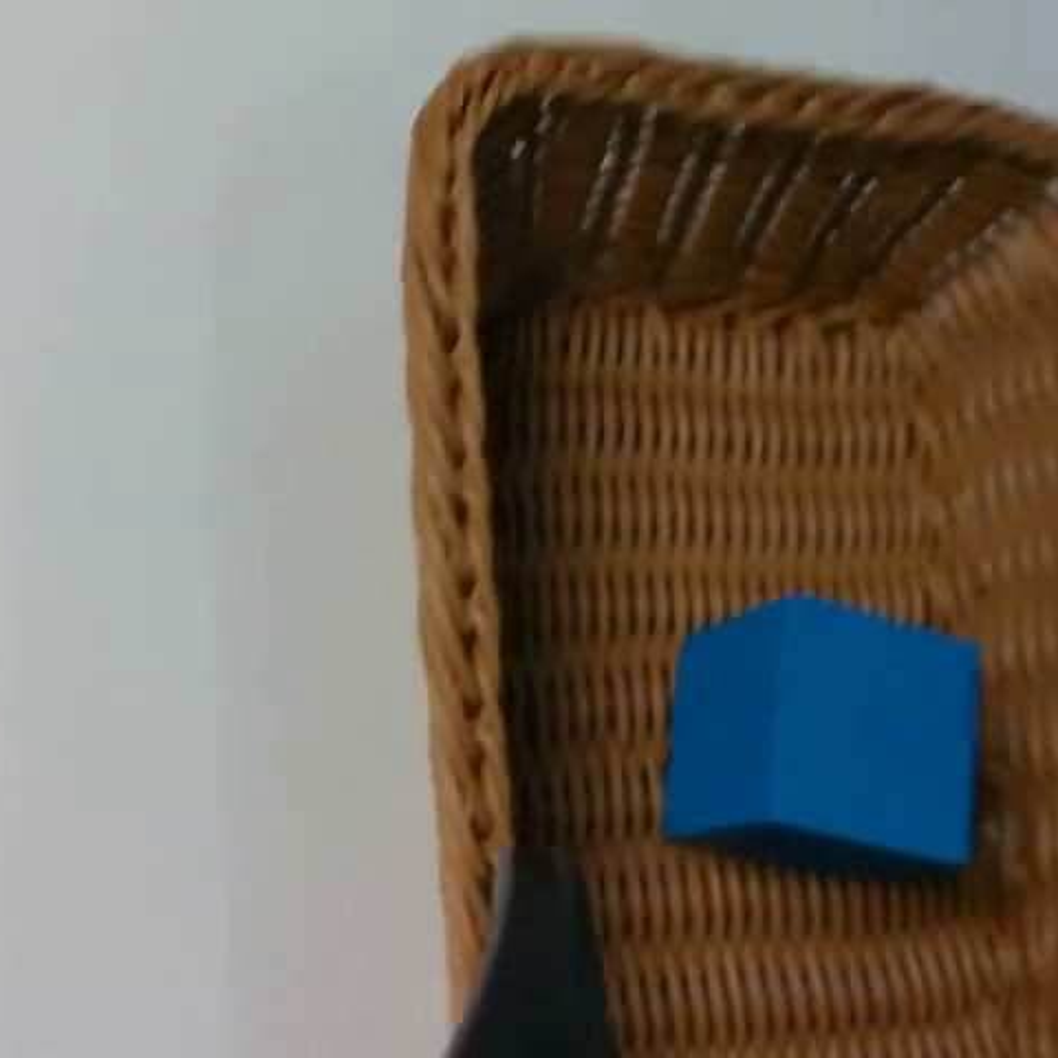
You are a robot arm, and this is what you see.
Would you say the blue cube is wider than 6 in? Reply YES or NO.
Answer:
NO
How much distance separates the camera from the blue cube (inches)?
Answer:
Around 12.0 in
